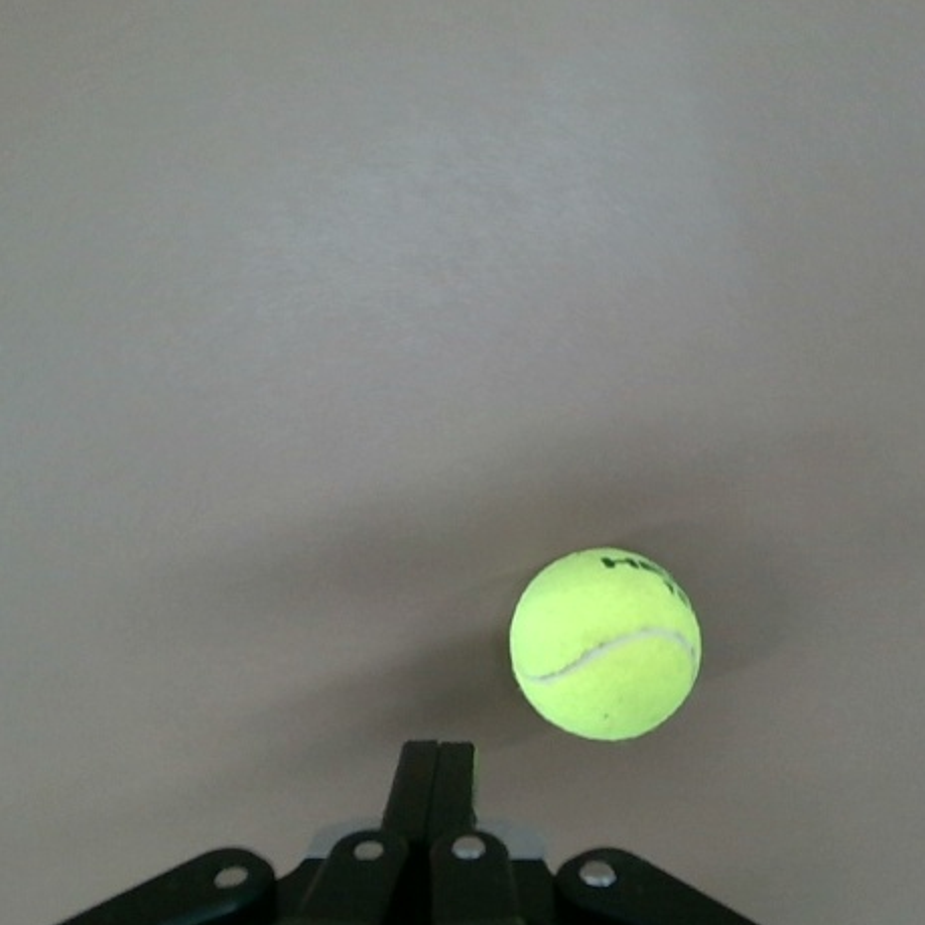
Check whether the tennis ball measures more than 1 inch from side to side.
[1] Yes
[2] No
[1]
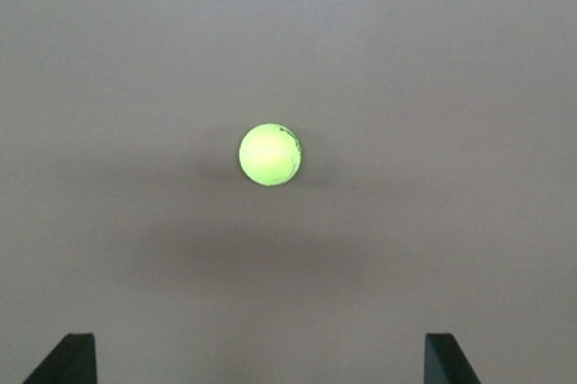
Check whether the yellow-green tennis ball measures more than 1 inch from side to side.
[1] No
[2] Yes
[2]
